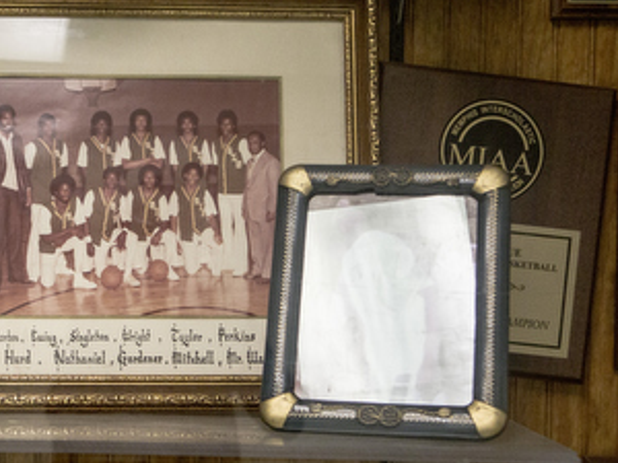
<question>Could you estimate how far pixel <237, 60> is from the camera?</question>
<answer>1.22 metres, roughly.</answer>
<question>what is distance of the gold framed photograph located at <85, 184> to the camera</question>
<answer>Looks like 1.21 metres.</answer>
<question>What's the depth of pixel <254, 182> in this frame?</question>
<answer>1.21 metres from the camera.</answer>
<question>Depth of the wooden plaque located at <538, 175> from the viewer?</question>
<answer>Maybe 1.24 metres.</answer>
